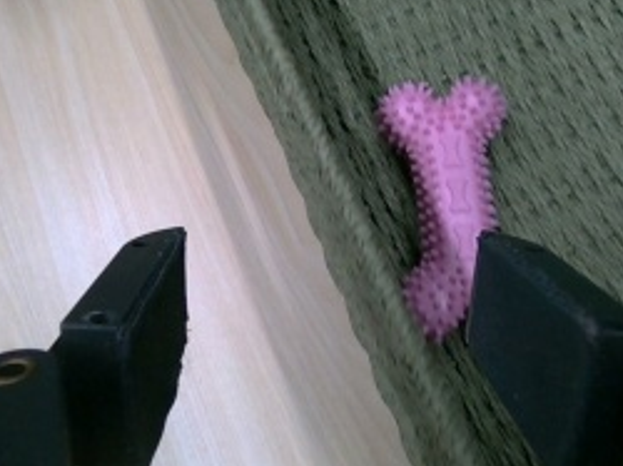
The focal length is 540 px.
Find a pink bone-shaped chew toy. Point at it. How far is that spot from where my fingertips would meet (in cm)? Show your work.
Where the fingertips would meet: pixel (318, 258), depth ≈ 11.2 cm
Pink bone-shaped chew toy: pixel (449, 195), depth ≈ 23.1 cm
Forward = object depth - fingertip depth = 23.1 - 11.2 = 11.9 cm
Right of the fingertips ≈ 6.6 cm
Down from the fingertips ≈ -2.0 cm
Distance = √(forward² + right² + down²) = √(11.9² + 6.6² + (-2.0)²) = 13.8 cm
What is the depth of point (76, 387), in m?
0.071
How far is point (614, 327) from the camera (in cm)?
6.8
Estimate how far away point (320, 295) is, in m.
0.261
